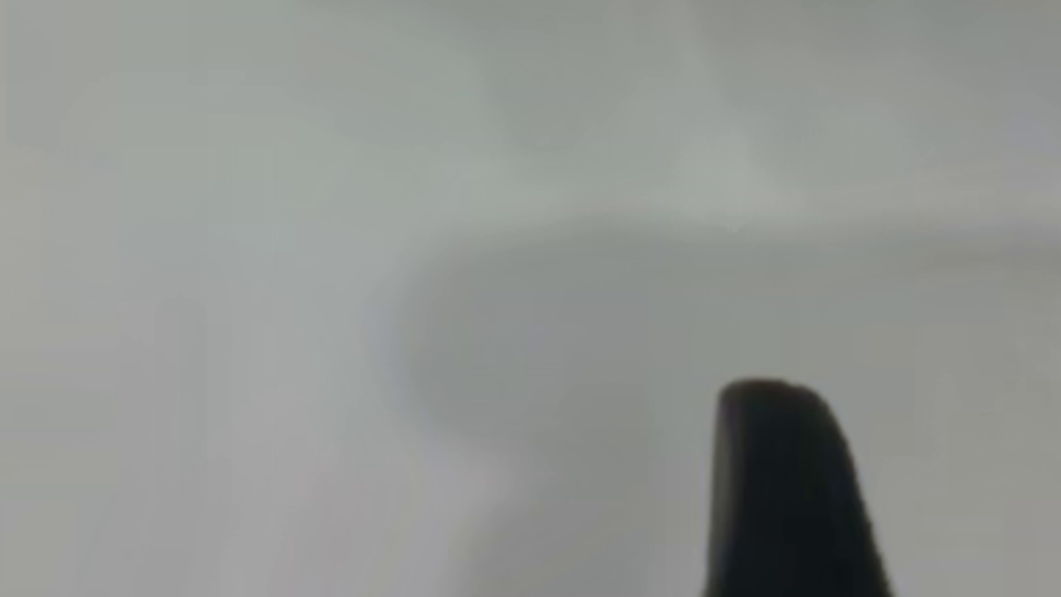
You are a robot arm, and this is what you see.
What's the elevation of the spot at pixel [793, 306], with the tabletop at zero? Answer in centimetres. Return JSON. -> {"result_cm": 0.0}
